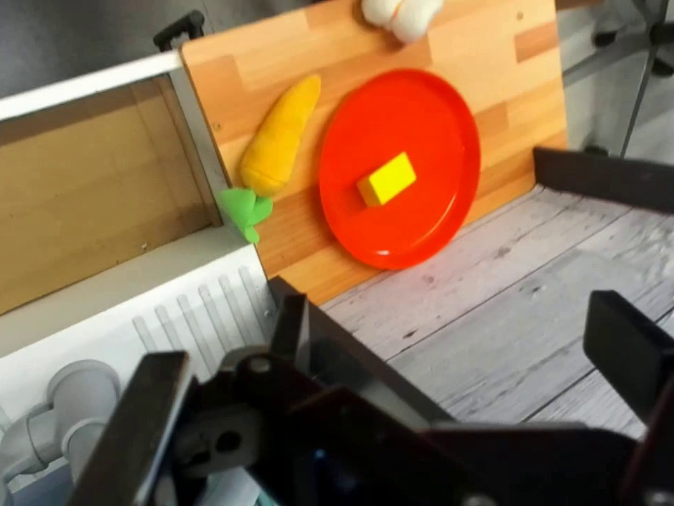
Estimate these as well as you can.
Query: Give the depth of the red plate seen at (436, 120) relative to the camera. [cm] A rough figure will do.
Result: 48 cm
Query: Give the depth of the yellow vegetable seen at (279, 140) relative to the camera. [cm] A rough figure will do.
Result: 40 cm
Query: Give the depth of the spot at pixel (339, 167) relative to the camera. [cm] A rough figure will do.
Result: 45 cm
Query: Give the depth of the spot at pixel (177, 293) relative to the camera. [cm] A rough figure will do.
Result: 42 cm
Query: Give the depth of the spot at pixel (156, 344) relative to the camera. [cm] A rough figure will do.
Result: 42 cm
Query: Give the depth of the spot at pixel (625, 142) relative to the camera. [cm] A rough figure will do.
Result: 139 cm
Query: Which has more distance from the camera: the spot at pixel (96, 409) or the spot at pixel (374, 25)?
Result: the spot at pixel (374, 25)
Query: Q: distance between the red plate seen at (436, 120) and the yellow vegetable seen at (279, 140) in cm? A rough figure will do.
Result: 17 cm
